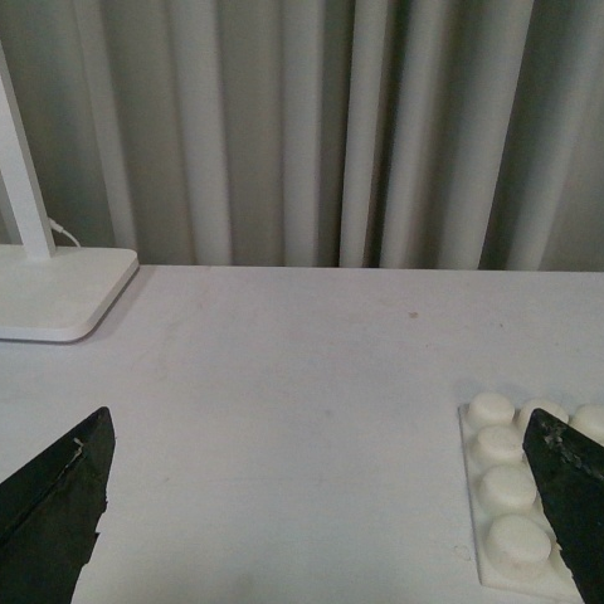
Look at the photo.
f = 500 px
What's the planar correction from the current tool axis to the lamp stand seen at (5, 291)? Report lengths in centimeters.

Move 25.4 cm to the left and 14.9 cm down.

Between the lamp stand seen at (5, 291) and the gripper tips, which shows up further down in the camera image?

In the camera image, the gripper tips appear further down.

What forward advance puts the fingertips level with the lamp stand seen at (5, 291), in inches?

Approximately 13.1 in.

